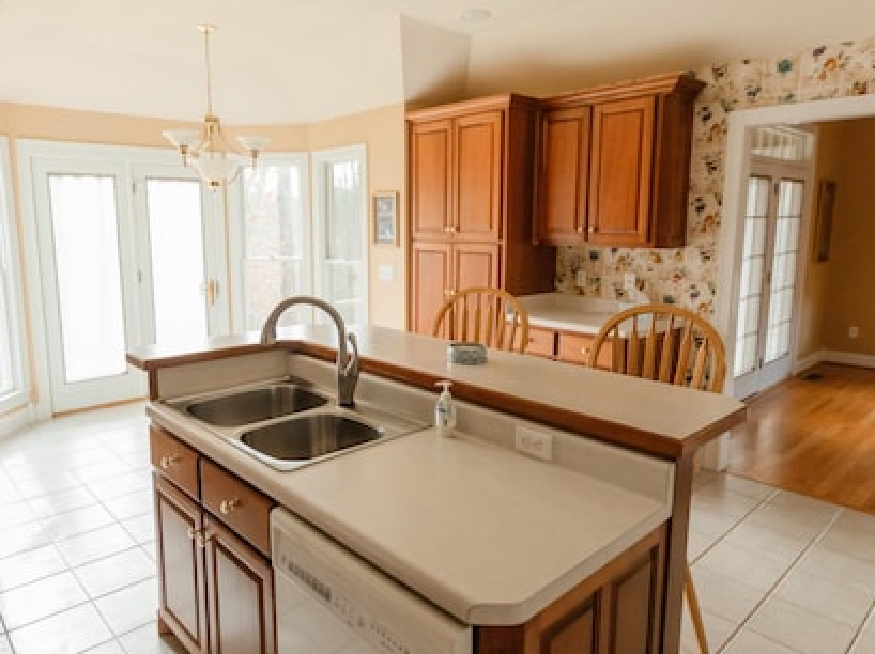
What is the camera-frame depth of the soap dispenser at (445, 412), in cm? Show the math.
Edge pixels: (444, 380), (446, 437)
Physical span across the line of sight: about 15.6 cm
Span in the image = sqrt((446 - 444)^2 + (437 - 380)^2) = 57 px
Focal length: about 620 px
Depth = focal length * physical span / span in the image = 620 * 15.6 / 57 = 169.7 cm
